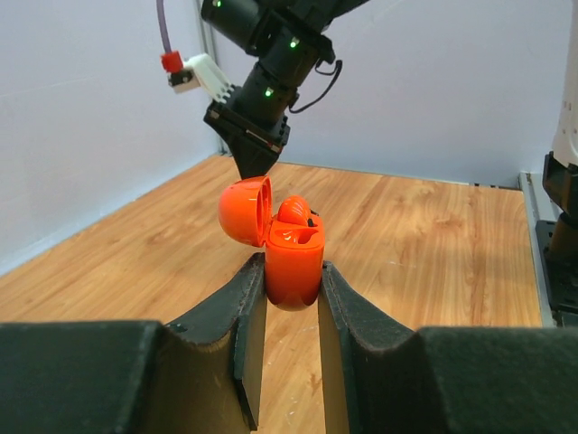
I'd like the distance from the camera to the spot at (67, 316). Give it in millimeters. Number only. 444
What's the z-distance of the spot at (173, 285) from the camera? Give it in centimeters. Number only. 48.2
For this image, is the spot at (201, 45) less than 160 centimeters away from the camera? Yes.
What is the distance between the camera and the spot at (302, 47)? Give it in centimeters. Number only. 35.8
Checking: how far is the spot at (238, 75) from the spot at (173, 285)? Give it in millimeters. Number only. 611
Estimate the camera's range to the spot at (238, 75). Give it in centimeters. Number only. 88.9
